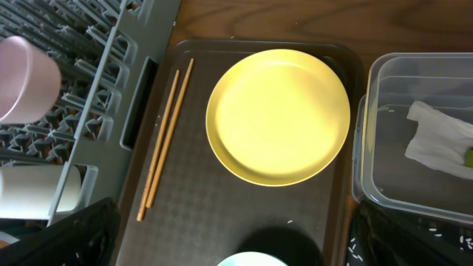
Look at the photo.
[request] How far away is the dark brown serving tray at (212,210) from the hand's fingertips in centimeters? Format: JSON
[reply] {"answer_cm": 24.1}
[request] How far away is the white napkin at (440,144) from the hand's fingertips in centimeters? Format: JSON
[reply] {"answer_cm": 26.8}
